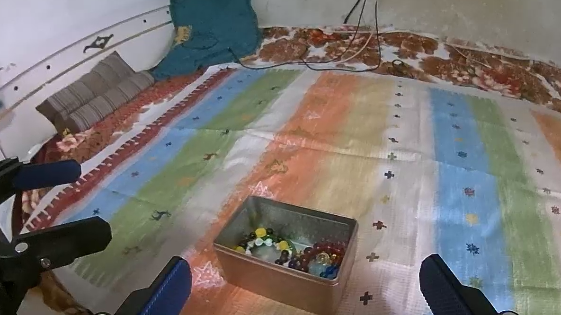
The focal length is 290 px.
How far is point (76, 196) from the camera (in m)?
0.439
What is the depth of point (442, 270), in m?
0.095
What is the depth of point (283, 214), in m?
0.362
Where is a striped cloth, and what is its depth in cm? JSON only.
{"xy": [405, 165], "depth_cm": 49.5}
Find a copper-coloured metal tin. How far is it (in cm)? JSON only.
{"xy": [272, 280], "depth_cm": 28.9}
